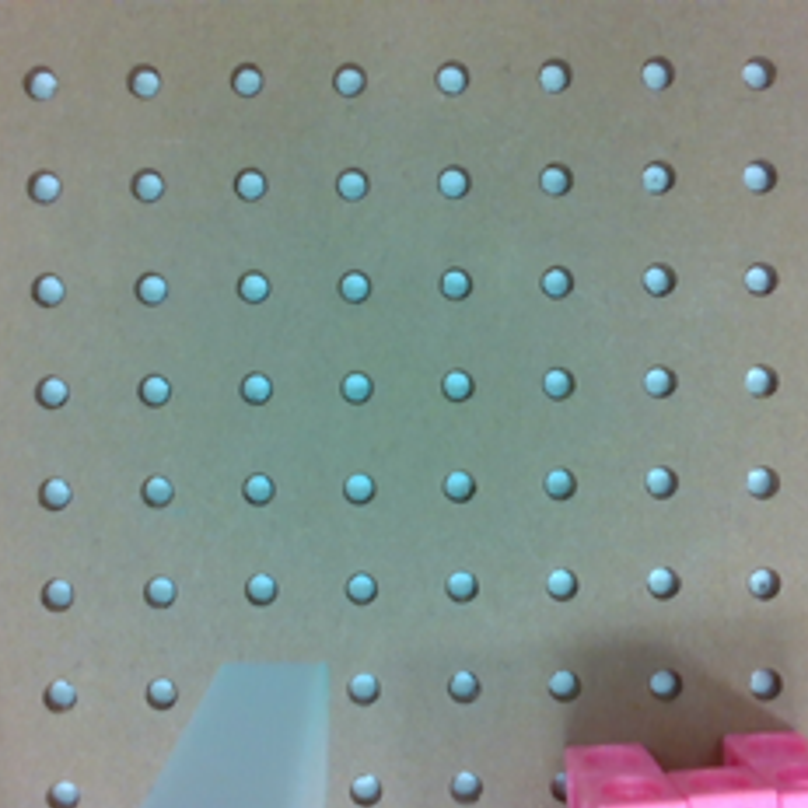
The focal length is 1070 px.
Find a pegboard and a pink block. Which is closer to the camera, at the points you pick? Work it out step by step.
Pegboard: pixel (645, 218), depth: about 26.9 cm
Pink block: pixel (732, 802), depth: about 23.3 cm
Depths: 23.3 < 26.9
Answer: pink block
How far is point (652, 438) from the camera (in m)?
0.270
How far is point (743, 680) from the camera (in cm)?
27.2
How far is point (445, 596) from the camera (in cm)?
27.1
